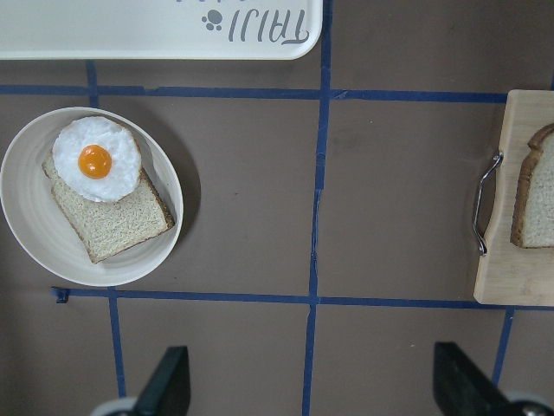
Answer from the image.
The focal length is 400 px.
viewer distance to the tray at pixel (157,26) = 0.40 m.
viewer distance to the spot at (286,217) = 0.46 m.
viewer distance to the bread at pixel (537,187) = 0.41 m.
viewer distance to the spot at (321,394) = 0.52 m.
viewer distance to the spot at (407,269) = 0.47 m.
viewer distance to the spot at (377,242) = 0.46 m.
